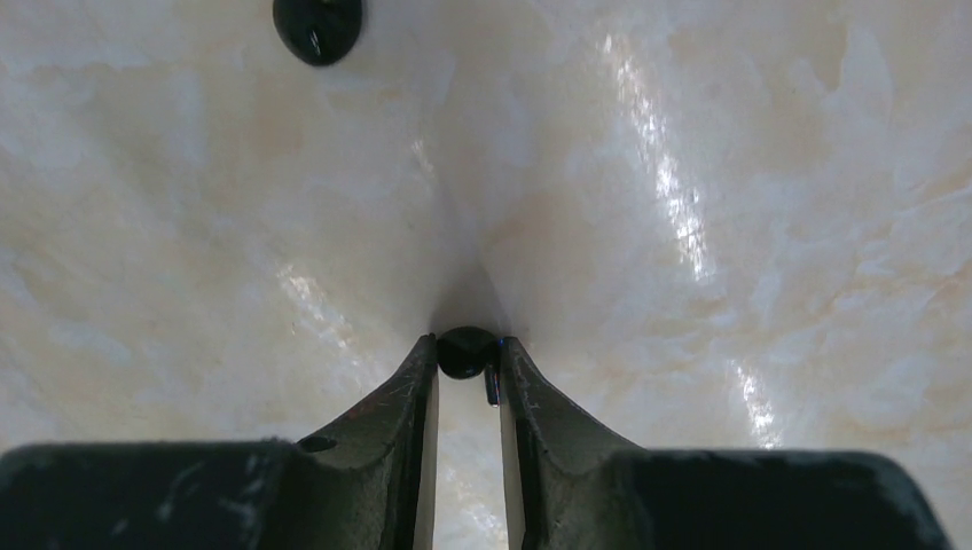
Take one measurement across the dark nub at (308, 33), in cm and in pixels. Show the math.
Physical span ≈ 1.8 cm
Edge pixels: (277, 33), (360, 33)
Span in pixels = 360 - 277 = 83 px
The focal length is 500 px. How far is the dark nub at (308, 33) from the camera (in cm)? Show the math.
Depth = focal length × physical span / span in pixels = 500 × 1.8 / 83 = 10.8 cm
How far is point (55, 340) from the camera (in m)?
0.162
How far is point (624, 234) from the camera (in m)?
0.132
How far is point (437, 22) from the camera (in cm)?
11.2
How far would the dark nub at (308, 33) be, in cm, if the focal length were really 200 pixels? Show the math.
Depth = focal length × physical span / span in pixels = 200 × 1.8 / 83 = 4.3 cm
